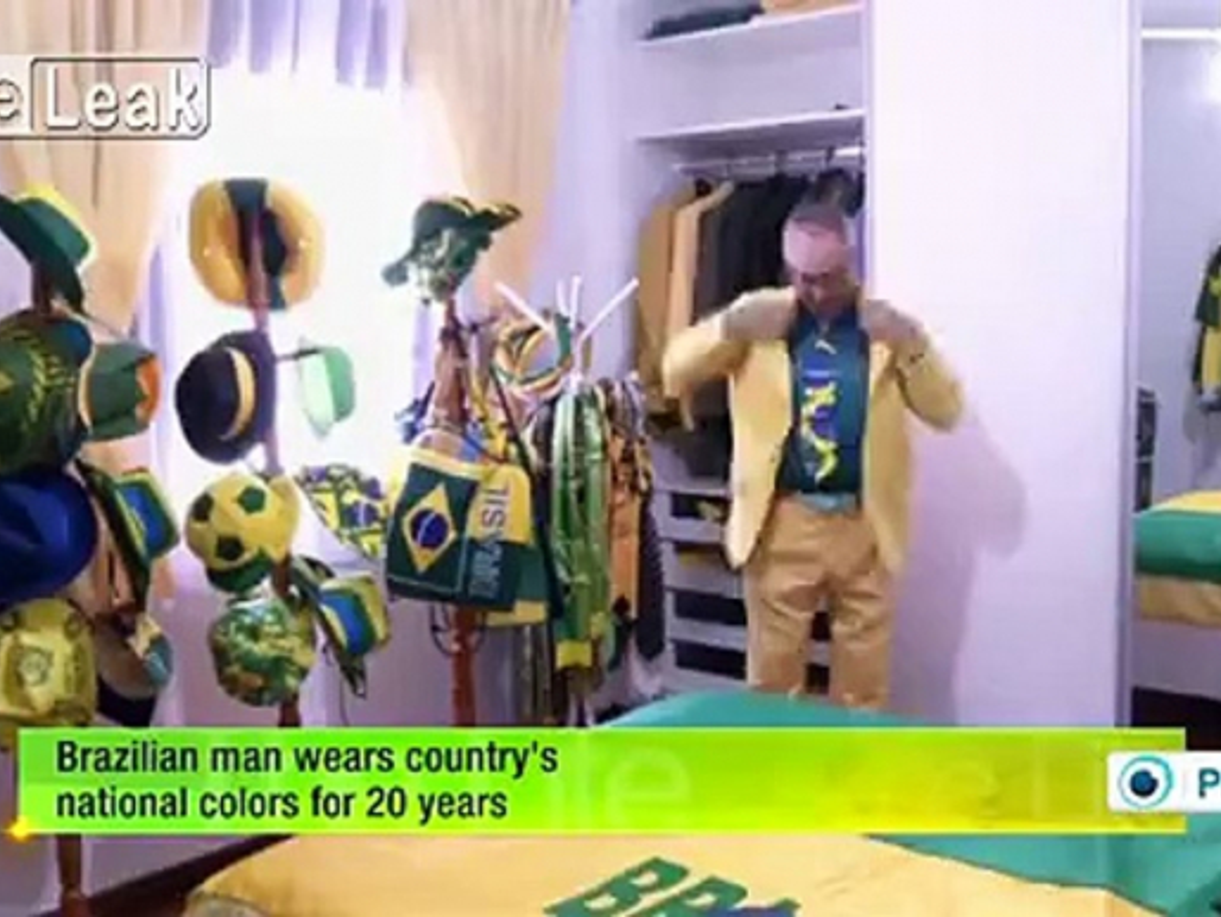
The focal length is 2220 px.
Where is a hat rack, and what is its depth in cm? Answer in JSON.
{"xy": [271, 431], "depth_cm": 487.6}
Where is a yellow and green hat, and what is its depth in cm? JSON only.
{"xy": [20, 395], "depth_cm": 459.9}
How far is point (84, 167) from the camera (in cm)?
463.0
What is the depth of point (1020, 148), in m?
5.049
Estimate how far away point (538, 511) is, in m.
5.069
